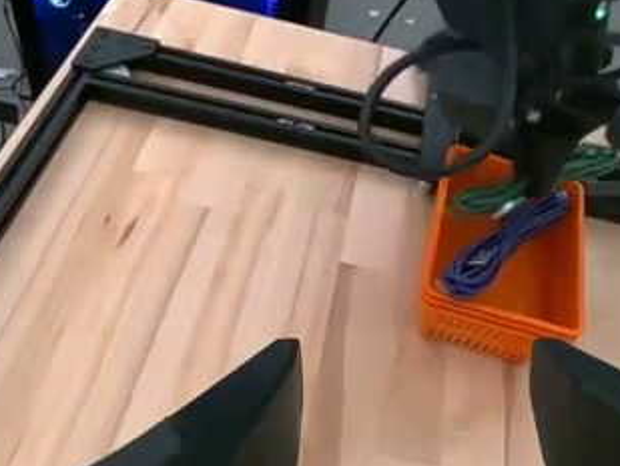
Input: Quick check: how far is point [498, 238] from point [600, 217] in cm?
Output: ~21.3 cm
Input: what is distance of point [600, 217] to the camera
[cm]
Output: ~59.6 cm
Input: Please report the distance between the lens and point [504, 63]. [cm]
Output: ~32.4 cm
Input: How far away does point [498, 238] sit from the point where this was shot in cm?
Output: ~44.1 cm
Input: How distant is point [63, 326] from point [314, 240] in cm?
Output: ~19.8 cm
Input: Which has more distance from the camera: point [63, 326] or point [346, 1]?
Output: point [346, 1]
